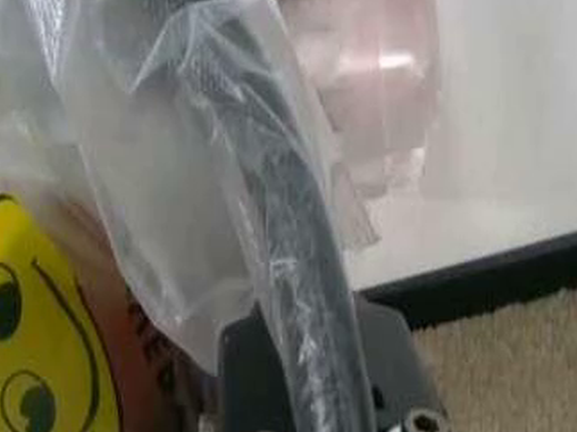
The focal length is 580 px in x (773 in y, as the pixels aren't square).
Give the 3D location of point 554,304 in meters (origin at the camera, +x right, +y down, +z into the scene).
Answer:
(0.244, 0.063, 0.556)

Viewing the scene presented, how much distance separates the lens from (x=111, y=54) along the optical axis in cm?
11.4

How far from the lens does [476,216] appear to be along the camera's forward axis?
1.734 feet

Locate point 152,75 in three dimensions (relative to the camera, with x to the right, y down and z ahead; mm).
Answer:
(-27, -20, 113)

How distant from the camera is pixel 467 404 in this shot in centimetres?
51.7

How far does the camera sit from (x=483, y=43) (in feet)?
1.51

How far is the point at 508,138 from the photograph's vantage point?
49.5cm

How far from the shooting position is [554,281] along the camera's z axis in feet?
1.82

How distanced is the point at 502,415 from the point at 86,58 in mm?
472

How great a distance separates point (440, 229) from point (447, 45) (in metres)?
0.13

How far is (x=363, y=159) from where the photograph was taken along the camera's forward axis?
0.39m

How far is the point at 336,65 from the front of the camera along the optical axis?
0.38 meters

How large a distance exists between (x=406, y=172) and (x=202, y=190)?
28.4 centimetres

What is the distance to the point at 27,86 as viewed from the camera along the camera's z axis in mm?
133

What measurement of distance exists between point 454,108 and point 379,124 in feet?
0.42

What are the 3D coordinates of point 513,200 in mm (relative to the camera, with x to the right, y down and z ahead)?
(192, -8, 523)

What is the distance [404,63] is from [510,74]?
15.4cm
